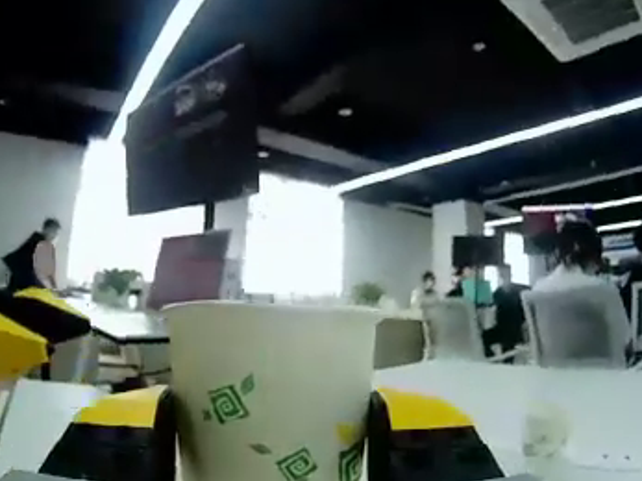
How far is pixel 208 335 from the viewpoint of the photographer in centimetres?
10.1

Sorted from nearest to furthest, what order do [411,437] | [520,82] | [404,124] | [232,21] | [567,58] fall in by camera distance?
[411,437]
[567,58]
[232,21]
[520,82]
[404,124]

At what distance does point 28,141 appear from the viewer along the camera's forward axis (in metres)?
3.842

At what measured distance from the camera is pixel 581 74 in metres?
2.691

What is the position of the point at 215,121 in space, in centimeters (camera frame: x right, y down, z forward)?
(-25.3, -29.1, 89.9)

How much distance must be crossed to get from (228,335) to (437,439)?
0.200 ft

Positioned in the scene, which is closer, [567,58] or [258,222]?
[567,58]

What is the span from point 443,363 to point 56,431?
1081 mm

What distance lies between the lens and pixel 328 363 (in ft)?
0.338

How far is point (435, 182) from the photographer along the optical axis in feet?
18.711

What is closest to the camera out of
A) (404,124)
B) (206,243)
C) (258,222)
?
(206,243)

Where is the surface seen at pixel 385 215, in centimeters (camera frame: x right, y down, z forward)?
(108.3, -40.7, 647.0)

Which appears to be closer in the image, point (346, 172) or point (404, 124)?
point (404, 124)

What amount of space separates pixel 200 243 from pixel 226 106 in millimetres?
370

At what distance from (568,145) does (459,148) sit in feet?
4.910

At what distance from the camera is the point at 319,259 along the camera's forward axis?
5.920m

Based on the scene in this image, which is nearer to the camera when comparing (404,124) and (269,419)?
(269,419)

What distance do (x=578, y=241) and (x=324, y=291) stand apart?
15.470 feet

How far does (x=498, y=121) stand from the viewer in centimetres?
378.9

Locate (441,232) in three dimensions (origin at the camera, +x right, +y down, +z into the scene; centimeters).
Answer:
(203.2, -12.2, 640.1)

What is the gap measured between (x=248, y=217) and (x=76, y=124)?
2.679 metres

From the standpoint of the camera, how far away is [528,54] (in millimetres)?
2608

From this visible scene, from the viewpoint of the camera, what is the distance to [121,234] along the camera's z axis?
4.458 meters
